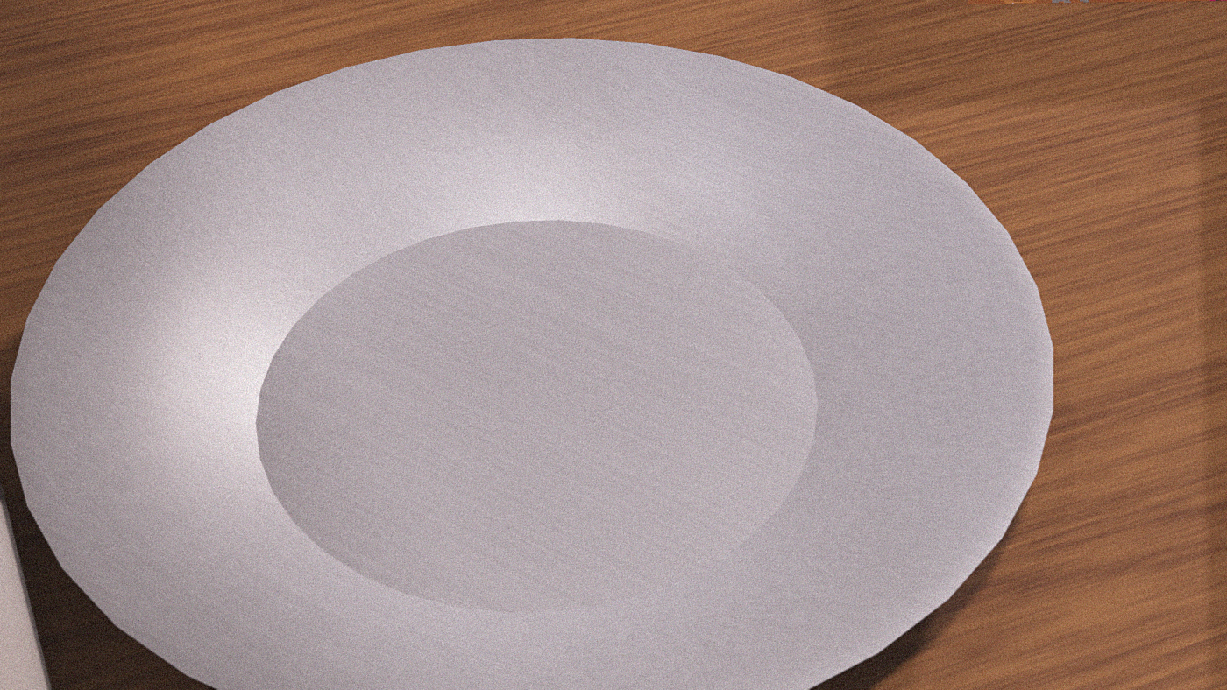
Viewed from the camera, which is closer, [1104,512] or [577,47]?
[1104,512]

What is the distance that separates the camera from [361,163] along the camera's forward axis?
0.343 metres

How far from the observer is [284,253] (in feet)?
1.088

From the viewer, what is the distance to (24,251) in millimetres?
346

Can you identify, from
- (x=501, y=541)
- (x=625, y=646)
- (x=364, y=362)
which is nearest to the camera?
(x=625, y=646)

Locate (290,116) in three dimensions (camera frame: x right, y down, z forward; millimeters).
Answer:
(-52, -37, 345)

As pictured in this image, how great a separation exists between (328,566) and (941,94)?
0.148 metres

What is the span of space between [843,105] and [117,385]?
0.403 ft

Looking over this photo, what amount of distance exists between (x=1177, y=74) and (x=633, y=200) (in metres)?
0.105

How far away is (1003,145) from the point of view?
0.362 m

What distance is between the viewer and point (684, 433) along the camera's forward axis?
0.307 metres

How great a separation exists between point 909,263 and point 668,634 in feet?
0.260

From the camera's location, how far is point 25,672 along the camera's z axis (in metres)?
0.217

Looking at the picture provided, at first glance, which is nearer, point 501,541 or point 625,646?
point 625,646

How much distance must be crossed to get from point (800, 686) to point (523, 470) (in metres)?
0.062

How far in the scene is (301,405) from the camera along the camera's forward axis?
31.3 cm

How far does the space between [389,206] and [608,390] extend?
5.3cm

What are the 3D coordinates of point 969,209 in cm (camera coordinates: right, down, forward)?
(5.4, -2.1, 32.3)

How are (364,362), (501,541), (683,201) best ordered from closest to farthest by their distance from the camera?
(501,541)
(364,362)
(683,201)

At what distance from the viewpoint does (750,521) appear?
29.4cm

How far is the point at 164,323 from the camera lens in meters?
0.315

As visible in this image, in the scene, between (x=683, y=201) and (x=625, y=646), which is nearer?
(x=625, y=646)

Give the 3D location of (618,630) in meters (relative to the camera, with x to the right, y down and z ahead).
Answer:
(0.001, 0.037, 0.274)
